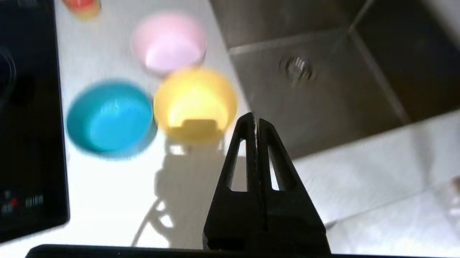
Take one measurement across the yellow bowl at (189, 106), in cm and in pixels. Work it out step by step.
Real size ≈ 12.6 cm
Opposite edges: (154, 108), (237, 104)
Size in pixels = √((237 - 154)² + (108 - 104)²) = 83 px
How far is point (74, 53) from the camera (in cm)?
41.1
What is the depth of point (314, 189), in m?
0.350
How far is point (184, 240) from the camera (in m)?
0.315
